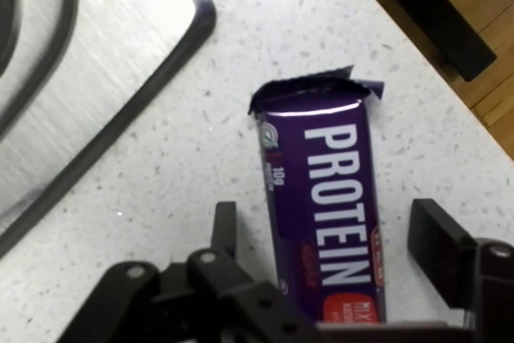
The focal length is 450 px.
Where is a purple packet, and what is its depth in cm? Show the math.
Pixel: (307, 109)
Endpoints: (267, 195), (375, 195)
Size in pixels = 375 - 267 = 108 px
True size ≈ 3.6 cm
Depth = focal length * true size / size in pixels = 450 * 3.6 / 108 = 15.0 cm
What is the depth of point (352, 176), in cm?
14.7
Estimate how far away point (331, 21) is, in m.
0.160
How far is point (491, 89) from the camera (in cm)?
98.1
